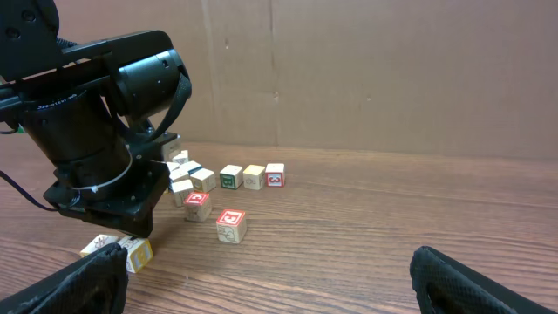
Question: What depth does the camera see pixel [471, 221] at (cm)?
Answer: 38.4

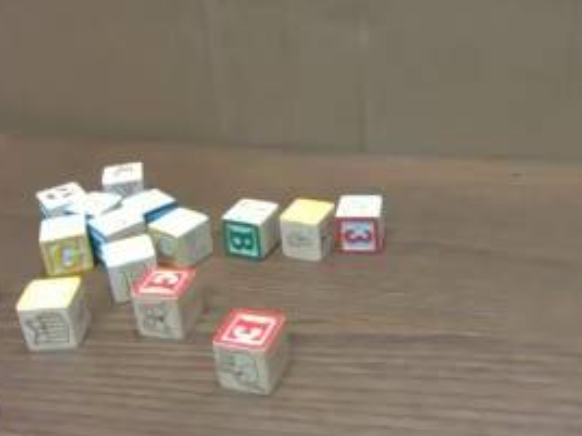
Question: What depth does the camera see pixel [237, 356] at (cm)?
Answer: 37.5

